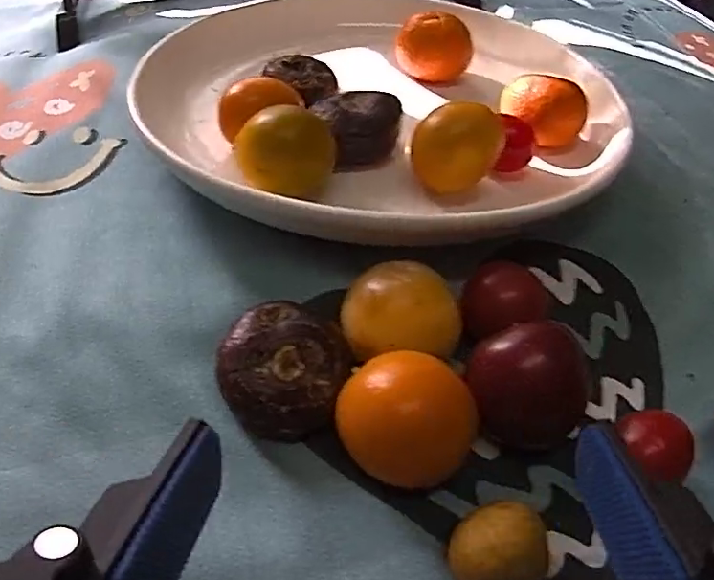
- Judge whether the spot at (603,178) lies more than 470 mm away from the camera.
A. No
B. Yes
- A
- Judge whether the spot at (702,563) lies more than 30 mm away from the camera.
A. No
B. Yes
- B
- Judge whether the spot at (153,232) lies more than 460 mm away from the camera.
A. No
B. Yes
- A
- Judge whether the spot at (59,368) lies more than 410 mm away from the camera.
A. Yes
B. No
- B
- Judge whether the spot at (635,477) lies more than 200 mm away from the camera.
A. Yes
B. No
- B
